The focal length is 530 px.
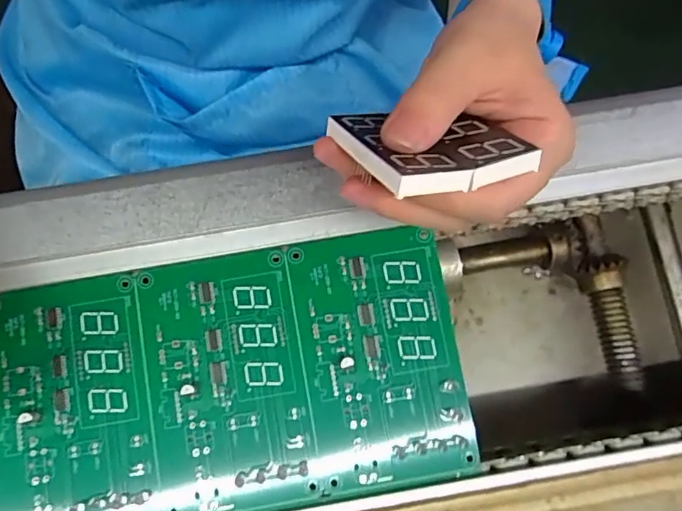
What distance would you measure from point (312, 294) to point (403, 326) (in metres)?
0.048

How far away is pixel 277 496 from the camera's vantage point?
0.244 m

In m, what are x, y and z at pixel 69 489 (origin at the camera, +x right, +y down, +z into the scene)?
(-0.129, 0.111, 0.238)

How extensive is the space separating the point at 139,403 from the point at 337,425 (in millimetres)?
97

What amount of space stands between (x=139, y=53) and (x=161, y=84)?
0.025 meters

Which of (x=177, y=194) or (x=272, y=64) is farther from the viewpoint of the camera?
(x=272, y=64)

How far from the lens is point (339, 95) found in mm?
417

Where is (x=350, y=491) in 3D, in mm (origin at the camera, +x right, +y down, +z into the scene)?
(5, 113, 247)

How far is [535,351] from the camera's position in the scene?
1.222 feet

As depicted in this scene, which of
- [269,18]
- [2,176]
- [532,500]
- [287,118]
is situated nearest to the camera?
[532,500]

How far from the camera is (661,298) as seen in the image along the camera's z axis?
14.18 inches

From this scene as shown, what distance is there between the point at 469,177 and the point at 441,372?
0.377 feet

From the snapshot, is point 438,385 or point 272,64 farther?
point 272,64

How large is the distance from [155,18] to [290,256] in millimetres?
180

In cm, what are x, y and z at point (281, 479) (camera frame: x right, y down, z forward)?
(-2.8, 10.7, 24.4)

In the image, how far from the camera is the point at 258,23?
0.350 metres

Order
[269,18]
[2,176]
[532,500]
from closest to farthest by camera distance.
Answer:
[532,500]
[269,18]
[2,176]

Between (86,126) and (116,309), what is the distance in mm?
249

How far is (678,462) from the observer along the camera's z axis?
248mm

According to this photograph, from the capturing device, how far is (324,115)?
16.21 inches

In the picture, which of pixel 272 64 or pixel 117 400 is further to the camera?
pixel 272 64

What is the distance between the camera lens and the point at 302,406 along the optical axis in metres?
0.252

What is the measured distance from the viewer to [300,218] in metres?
0.266
